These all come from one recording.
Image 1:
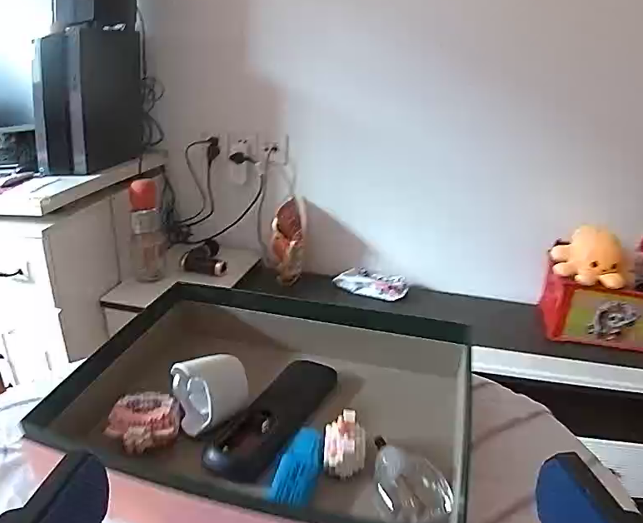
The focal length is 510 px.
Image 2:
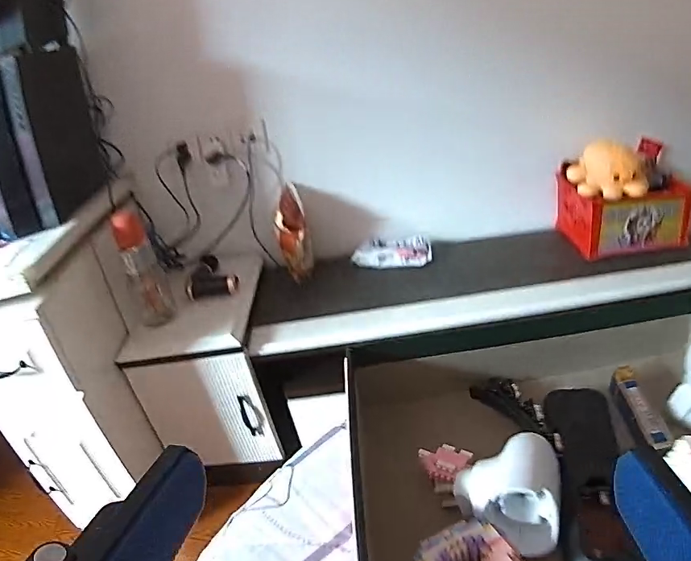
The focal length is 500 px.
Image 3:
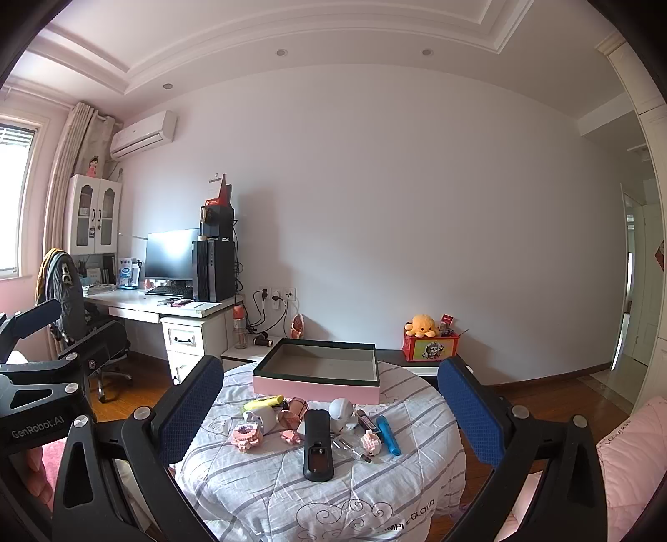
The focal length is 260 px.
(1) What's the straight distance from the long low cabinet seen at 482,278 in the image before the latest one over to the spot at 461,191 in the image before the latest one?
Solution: Roughly 10.7 inches.
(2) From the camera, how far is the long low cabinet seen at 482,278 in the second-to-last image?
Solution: 43.7 inches, roughly.
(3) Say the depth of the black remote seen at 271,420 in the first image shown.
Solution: I'd say 14.2 inches.
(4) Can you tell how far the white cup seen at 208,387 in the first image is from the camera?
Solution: 13.9 inches from the camera.
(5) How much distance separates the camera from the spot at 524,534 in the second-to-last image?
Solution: Estimated at 8.9 inches.
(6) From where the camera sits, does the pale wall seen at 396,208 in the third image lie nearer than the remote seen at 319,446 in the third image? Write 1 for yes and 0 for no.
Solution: 0
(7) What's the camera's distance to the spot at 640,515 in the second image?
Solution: That's 3.3 inches.
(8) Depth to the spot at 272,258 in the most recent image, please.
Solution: Somewhere near 66.9 inches.
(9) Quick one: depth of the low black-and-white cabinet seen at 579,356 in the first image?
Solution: I'd say 42.9 inches.
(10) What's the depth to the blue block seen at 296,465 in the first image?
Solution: 12.6 inches from the camera.
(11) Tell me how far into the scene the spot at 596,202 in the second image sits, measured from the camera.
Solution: Roughly 40.8 inches.
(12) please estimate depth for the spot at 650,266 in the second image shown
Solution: Roughly 40.9 inches from the viewpoint.
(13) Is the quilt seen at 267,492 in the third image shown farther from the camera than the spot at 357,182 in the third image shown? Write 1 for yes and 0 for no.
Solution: 0
